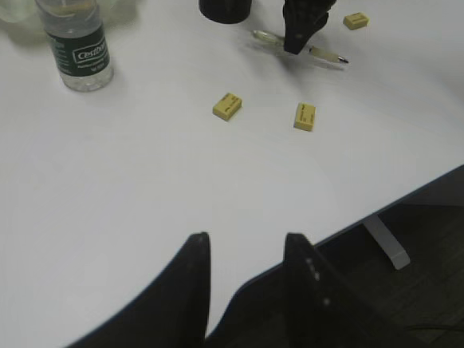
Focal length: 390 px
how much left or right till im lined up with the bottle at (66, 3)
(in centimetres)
17 centimetres left
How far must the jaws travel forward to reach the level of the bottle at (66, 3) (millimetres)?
Roughly 304 millimetres
